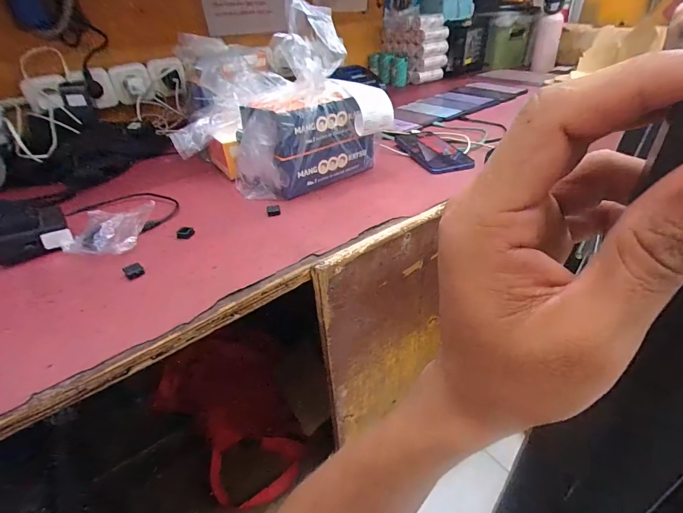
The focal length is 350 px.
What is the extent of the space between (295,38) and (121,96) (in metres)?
0.623

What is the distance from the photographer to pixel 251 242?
432 millimetres

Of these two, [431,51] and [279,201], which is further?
[431,51]

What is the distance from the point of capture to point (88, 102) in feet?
2.606

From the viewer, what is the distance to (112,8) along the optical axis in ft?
2.760

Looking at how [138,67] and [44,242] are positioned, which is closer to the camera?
[44,242]

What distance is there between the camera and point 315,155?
518 millimetres

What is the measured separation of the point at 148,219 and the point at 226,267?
15.0 centimetres

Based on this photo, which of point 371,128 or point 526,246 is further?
point 371,128

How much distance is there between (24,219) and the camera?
446 millimetres

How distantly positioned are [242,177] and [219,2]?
689 millimetres

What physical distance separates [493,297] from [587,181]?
0.217 feet

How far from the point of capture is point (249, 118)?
1.665 feet

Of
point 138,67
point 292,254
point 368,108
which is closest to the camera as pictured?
point 292,254

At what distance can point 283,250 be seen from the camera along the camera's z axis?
0.412m

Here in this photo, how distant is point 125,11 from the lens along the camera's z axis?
0.865 m

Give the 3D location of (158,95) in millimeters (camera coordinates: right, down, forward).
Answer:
(-459, -402, 887)

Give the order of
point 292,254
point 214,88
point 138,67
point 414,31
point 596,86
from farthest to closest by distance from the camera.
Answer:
point 414,31
point 138,67
point 214,88
point 292,254
point 596,86

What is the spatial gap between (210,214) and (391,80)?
967 mm

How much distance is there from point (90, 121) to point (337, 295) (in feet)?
2.429

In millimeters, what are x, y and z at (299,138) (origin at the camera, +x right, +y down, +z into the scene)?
(-58, -161, 486)

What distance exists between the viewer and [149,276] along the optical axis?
41.6 centimetres

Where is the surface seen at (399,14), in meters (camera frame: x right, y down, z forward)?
(0.192, -0.795, 1.169)
